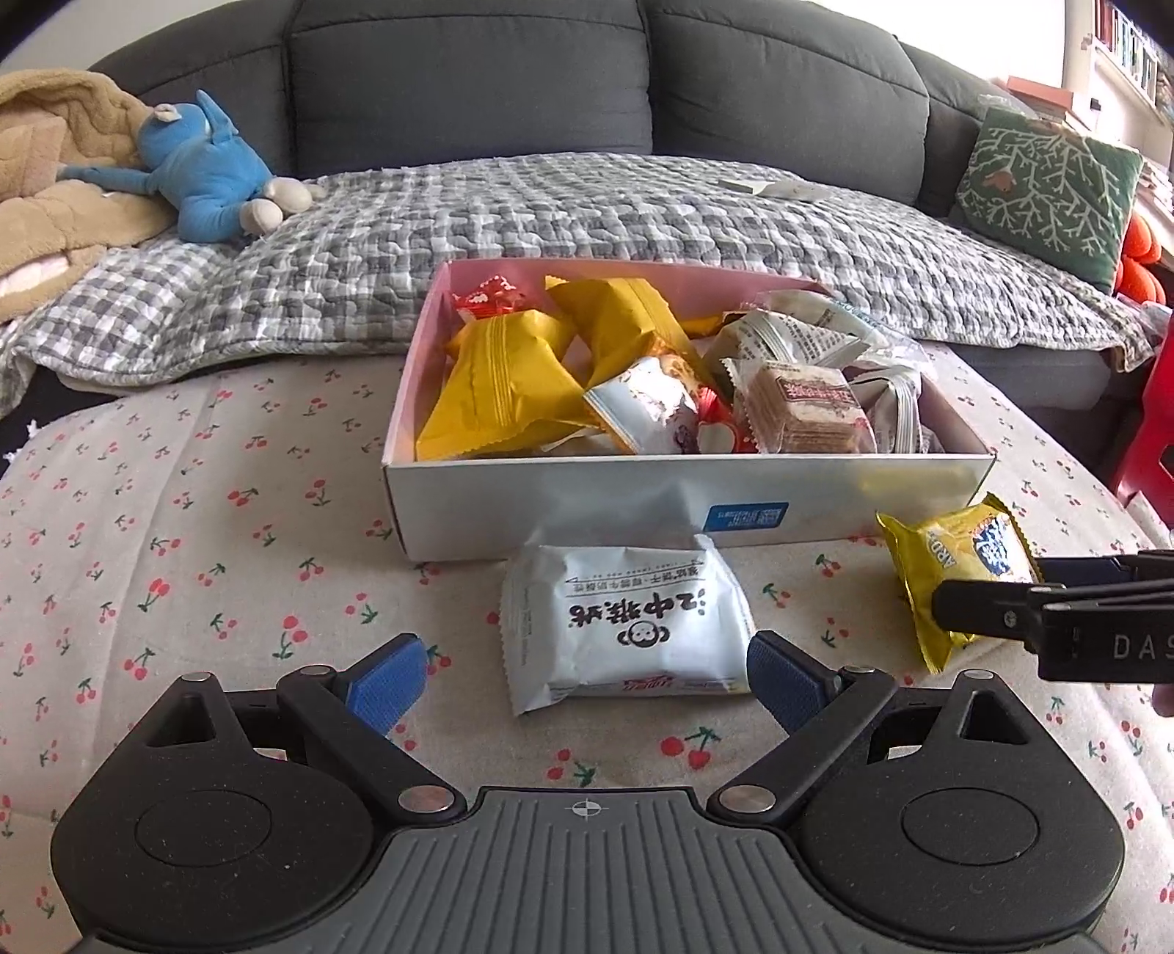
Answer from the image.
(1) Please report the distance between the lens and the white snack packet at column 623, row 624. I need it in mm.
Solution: It's about 157 millimeters away.
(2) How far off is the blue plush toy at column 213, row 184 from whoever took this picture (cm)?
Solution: It's roughly 44.1 centimeters from the lens.
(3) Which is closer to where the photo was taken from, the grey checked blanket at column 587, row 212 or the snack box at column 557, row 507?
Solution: The snack box sits closer.
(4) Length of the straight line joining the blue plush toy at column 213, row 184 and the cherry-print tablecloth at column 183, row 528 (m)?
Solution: Looks like 0.514 meters.
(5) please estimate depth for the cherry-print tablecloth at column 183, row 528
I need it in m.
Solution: Roughly 0.207 meters from the viewpoint.
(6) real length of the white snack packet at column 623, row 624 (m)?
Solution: About 0.078 meters.
